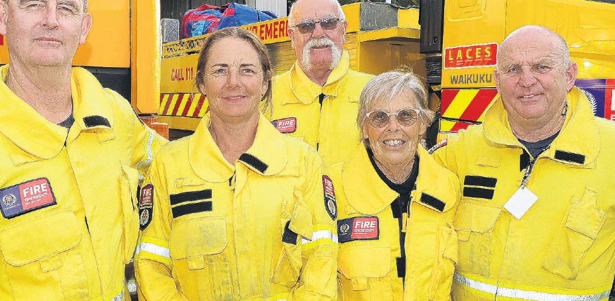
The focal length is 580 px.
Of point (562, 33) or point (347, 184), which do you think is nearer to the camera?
point (347, 184)

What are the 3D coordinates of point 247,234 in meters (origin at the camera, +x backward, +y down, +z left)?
(-1.79, 0.26, 0.19)

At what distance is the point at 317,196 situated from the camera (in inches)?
74.5

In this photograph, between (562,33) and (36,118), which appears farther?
(562,33)

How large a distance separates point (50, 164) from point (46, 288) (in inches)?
13.0

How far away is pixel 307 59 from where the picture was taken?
2.90 meters

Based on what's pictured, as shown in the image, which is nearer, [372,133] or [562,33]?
[372,133]

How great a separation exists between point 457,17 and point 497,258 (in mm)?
2042

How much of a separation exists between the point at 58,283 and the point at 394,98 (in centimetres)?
121

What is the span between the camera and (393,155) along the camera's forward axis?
2007 millimetres

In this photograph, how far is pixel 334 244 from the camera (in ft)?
6.09

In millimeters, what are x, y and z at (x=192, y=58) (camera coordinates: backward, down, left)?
(-6479, -1026, 1289)

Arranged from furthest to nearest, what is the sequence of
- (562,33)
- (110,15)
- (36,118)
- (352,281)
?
(562,33), (110,15), (352,281), (36,118)

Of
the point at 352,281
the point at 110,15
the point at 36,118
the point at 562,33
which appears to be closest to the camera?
the point at 36,118

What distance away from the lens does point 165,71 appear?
7.35 m

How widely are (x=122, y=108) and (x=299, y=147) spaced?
1.95 feet

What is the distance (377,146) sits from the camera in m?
2.03

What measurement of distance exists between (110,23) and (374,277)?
1.77 meters

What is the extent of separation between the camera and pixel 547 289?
1.97 meters

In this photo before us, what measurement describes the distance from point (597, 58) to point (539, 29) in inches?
51.2

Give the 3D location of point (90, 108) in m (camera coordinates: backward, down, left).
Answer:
(-1.67, -0.12, 0.63)

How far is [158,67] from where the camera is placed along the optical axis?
293cm

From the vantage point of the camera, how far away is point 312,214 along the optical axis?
6.07 feet
